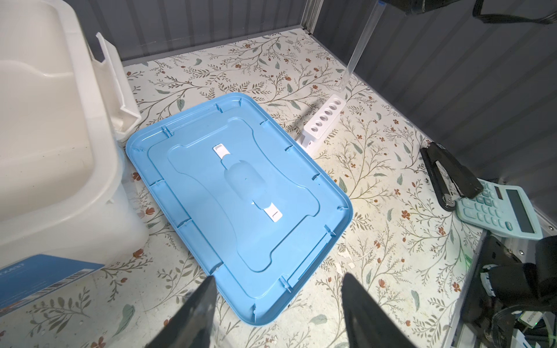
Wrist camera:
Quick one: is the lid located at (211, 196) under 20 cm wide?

Nope

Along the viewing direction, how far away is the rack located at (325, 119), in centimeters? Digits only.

39.8

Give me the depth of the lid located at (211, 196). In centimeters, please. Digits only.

30.5

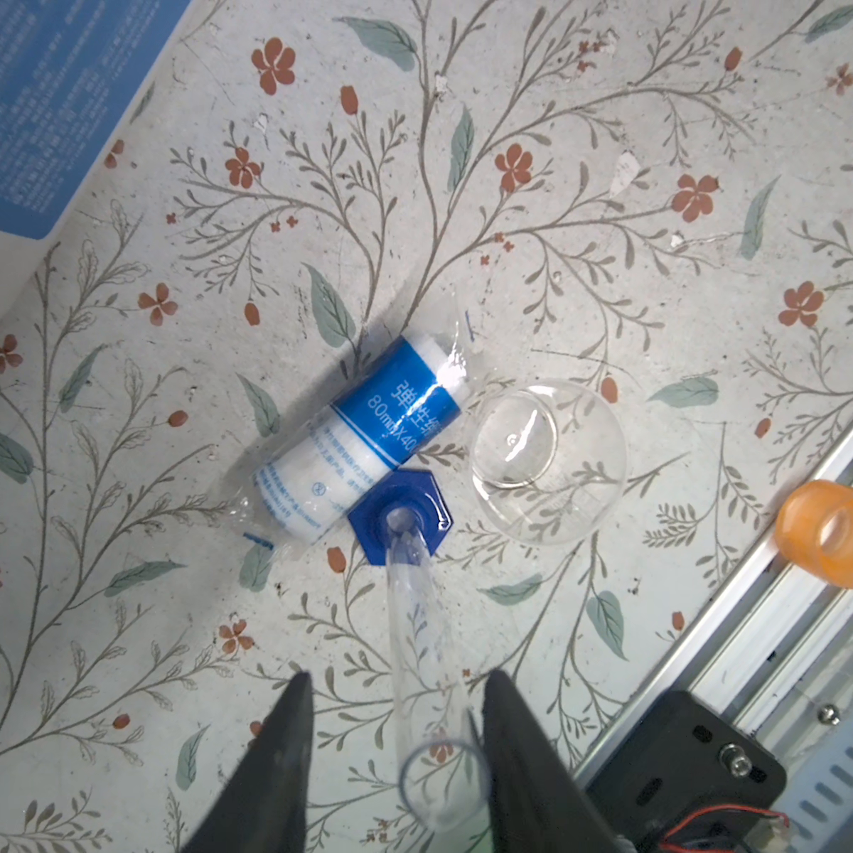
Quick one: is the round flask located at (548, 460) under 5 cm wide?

Nope

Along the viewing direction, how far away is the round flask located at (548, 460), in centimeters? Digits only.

20.3

